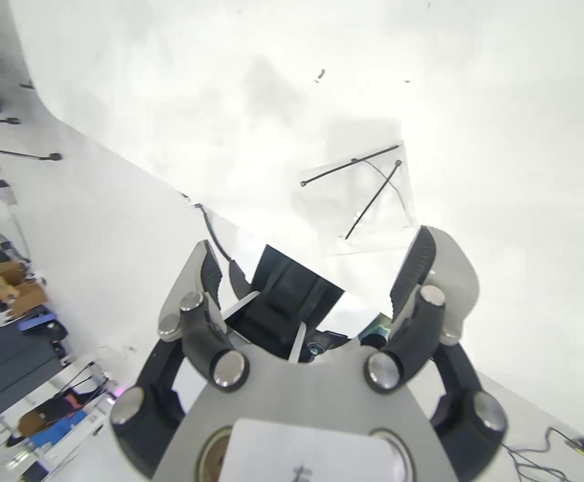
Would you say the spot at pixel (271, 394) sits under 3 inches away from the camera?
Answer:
Yes.
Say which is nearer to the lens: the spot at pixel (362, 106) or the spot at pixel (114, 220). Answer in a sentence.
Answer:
Of the two, the spot at pixel (362, 106) and the spot at pixel (114, 220), the one nearest the camera is the spot at pixel (362, 106).
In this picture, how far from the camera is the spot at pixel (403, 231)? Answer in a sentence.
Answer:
Relative to the camera, the spot at pixel (403, 231) sits at a depth of 8.6 inches.
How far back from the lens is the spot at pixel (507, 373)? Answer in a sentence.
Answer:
In this image, the depth of the spot at pixel (507, 373) is roughly 9.3 inches.
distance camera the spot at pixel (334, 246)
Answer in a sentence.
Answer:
From the lens, the spot at pixel (334, 246) is about 10.1 inches away.
